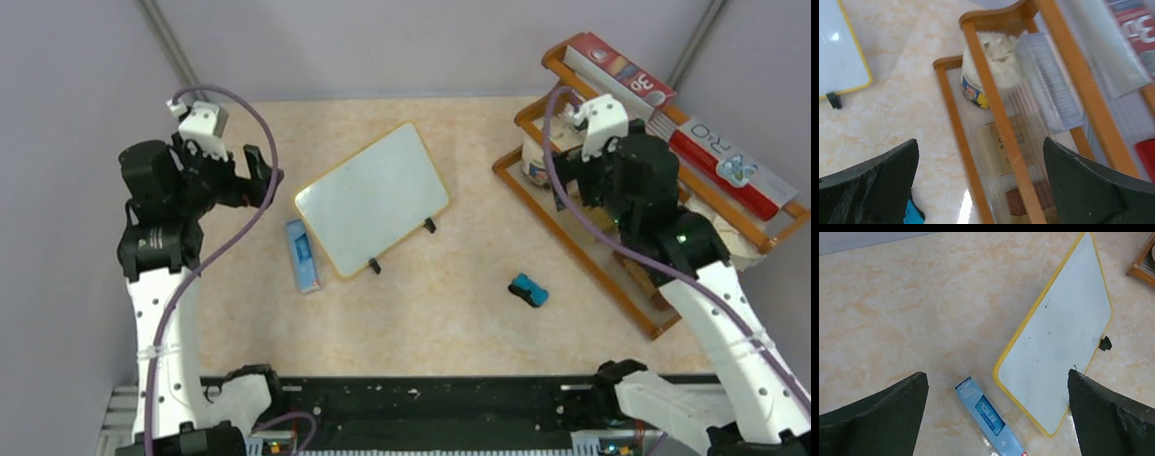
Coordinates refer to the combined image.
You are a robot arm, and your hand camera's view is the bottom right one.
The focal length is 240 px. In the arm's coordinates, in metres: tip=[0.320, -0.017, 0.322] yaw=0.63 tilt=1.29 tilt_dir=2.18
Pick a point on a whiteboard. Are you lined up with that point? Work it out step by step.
Whiteboard: at (1056, 336)
Where the gripper would land, going straight down: (987, 423)
Error right in the picture ≈ 0.100 m
Error up in the picture ≈ 0.117 m
Picture right, in the arm's axes = (cos(yaw), sin(yaw)) = (cos(0.63), sin(0.63)) = (0.808, 0.589)
Picture up, in the arm's axes = (-sin(yaw), cos(yaw)) = (-0.589, 0.808)
Move = error right * picture right + error up * picture up = 0.100 * (0.808, 0.589) + 0.117 * (-0.589, 0.808) = (0.012, 0.153) m
Target = tip + move = (0.320, -0.017) + (0.012, 0.153) = (0.332, 0.136) m
Distance to move = sqrt(0.012^2 + 0.153^2) = 0.153 m
Lined up (within 0.02 m)? 0.153 >= 0.02, so no
